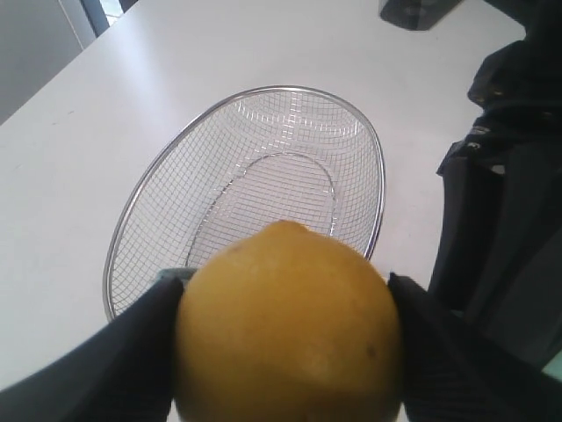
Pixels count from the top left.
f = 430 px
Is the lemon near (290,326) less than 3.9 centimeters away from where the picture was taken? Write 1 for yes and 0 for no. 0
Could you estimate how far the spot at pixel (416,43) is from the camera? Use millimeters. Estimated at 596 millimeters.
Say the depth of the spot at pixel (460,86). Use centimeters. It's roughly 53.0 centimeters from the lens.
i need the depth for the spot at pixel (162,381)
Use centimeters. Maybe 9.7 centimeters.
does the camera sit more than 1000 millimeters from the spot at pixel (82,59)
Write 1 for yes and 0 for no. 0
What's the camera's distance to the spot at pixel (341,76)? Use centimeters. It's 56.5 centimeters away.
